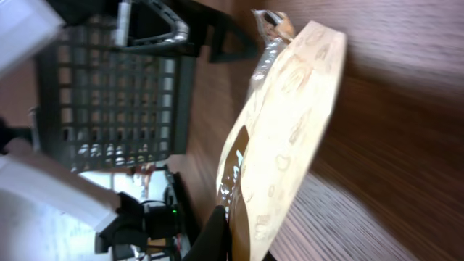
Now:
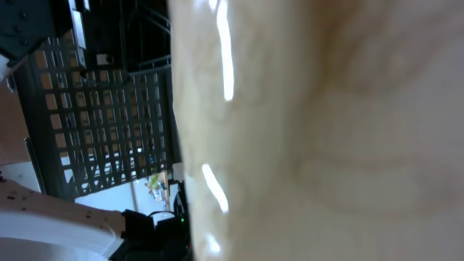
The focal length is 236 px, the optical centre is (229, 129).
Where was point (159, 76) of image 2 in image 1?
[174, 66]
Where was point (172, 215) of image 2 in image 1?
[163, 204]
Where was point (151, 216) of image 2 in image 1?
[142, 204]
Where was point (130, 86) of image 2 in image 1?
[145, 72]
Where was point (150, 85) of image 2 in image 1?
[162, 75]
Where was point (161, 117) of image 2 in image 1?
[168, 107]
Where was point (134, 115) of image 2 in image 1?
[143, 101]
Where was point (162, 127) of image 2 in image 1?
[167, 117]
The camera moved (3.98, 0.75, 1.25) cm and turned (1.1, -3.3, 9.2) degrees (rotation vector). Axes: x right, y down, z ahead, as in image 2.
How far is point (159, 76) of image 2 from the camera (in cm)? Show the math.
Same point in image 1: (174, 66)
Lens distortion: small
Without the rotation = (174, 66) rotated by (-1.1, 3.3, -9.2) degrees = (180, 80)
Disparity in x = 180 - 159 = 21 px
Pixels from centre = 180 - 229 = -49 px
Depth = (focal length * move right - pixels from centre * move ahead) / disparity = (236 * 3.98 - (-49) * 1.25) / 21 = (939.28 - (-61.25)) / 21 = 1000.53 / 21 = 47.6 cm
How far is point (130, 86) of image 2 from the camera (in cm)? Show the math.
Same point in image 1: (145, 72)
Lens distortion: small
Without the rotation = (145, 72) rotated by (-1.1, 3.3, -9.2) degrees = (153, 91)
Disparity in x = 153 - 130 = 23 px
Pixels from centre = 153 - 229 = -76 px
Depth = (focal length * move right - pixels from centre * move ahead) / disparity = (236 * 3.98 - (-76) * 1.25) / 23 = (939.28 - (-95)) / 23 = 1034.28 / 23 = 45.0 cm
